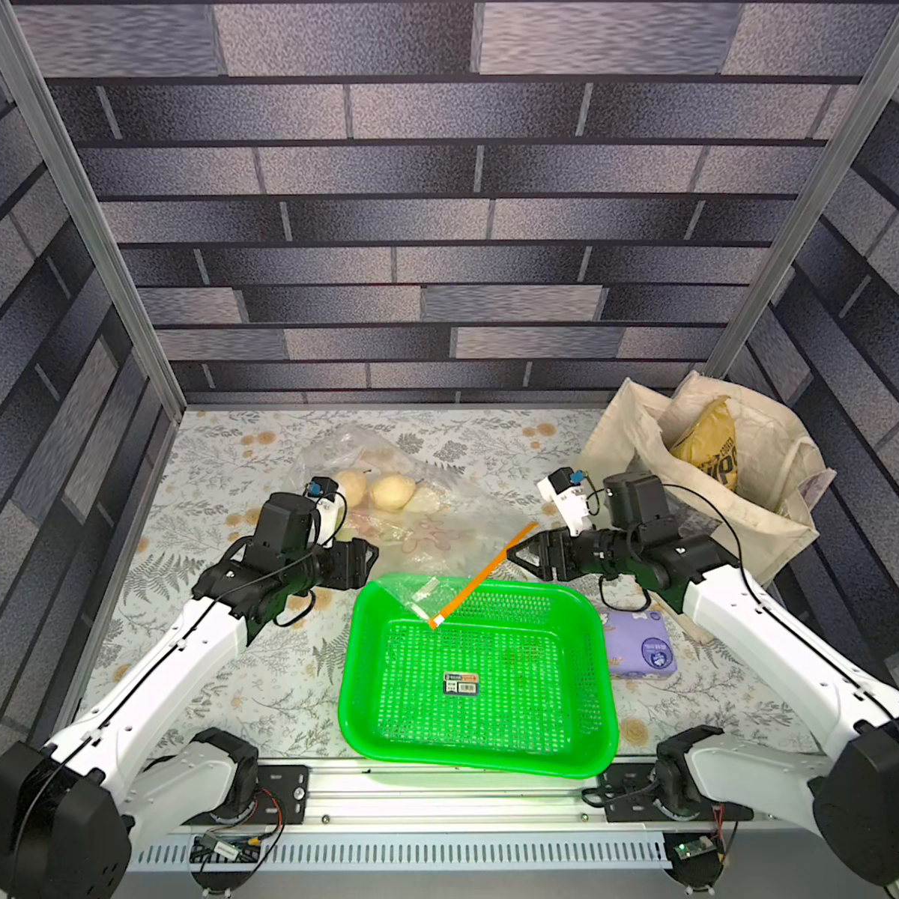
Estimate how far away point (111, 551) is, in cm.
101.7
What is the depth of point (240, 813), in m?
0.676
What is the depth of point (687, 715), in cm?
82.5
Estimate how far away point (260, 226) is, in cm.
94.5
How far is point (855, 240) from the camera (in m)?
0.825
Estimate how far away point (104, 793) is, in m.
0.394
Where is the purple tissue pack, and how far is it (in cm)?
(640, 643), 82.8 cm
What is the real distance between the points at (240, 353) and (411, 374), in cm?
37.0
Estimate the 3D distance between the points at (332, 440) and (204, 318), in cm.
35.3
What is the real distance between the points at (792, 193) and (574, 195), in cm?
35.7
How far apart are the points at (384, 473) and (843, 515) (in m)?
0.776
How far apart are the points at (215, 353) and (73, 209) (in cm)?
35.6
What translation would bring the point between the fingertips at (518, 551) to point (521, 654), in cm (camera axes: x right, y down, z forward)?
2.0, 17.9, 7.5
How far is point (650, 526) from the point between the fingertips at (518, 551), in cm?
21.6
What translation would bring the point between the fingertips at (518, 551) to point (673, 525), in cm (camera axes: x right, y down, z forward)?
15.0, -6.0, -16.3
